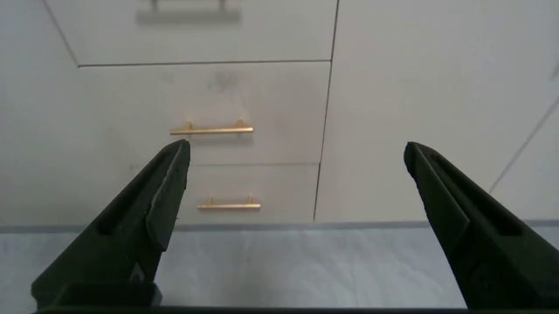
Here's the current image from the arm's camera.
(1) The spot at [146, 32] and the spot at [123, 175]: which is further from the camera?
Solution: the spot at [123, 175]
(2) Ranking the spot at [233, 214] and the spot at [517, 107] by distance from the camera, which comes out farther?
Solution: the spot at [233, 214]
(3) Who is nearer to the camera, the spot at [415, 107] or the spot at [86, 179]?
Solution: the spot at [415, 107]
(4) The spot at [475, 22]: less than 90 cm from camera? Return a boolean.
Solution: true
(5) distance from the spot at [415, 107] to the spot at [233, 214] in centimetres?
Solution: 53.0 cm
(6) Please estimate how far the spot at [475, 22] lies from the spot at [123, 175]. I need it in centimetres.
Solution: 76.4 cm
